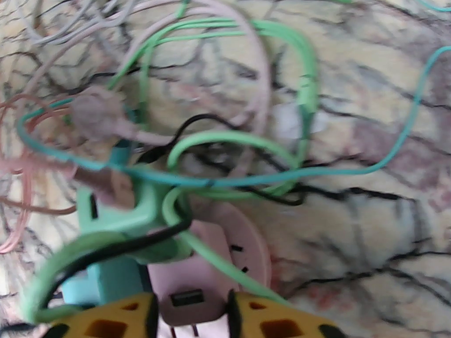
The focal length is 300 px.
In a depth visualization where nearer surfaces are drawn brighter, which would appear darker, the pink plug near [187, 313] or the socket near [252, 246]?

the socket

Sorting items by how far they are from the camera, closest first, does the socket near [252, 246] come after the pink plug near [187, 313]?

yes

